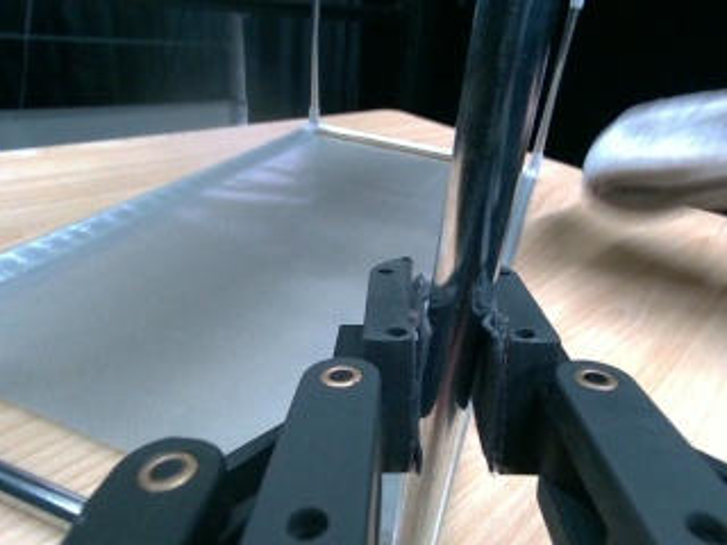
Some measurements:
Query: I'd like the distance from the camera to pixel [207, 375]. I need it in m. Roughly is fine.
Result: 0.22 m.
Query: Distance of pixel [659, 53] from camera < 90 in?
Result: Yes.
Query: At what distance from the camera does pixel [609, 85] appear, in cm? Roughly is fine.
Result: 106 cm.
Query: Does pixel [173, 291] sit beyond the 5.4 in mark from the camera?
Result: Yes.
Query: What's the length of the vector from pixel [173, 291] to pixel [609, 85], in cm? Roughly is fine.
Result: 111 cm.
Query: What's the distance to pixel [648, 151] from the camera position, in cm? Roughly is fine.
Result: 32 cm.
